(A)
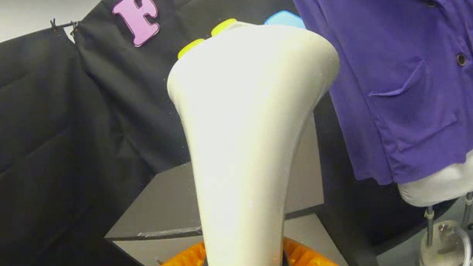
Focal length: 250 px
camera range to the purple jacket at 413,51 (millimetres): 311
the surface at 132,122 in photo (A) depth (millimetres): 1198
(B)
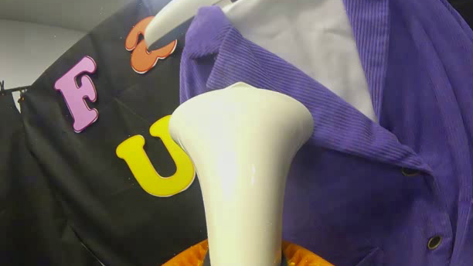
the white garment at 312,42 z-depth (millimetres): 229
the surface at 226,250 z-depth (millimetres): 98
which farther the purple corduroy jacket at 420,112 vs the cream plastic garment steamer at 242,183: purple corduroy jacket
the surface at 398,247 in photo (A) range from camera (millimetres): 857
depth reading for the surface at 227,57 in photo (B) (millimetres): 238
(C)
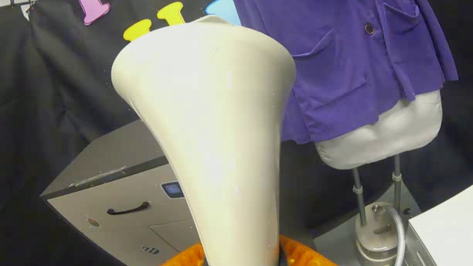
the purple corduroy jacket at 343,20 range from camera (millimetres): 370
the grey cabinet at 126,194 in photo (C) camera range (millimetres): 436
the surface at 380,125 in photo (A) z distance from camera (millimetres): 387
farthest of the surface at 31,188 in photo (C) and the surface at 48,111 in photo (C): surface at 48,111 in photo (C)
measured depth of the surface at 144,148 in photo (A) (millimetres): 1229
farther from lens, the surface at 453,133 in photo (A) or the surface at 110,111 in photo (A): surface at 110,111 in photo (A)
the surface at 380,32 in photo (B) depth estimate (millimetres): 184
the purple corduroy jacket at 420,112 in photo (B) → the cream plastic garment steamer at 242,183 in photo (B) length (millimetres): 191
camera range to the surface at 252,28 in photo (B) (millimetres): 250
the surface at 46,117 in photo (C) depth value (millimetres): 914
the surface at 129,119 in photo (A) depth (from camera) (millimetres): 1191
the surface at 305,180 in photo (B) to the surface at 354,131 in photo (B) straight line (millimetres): 78
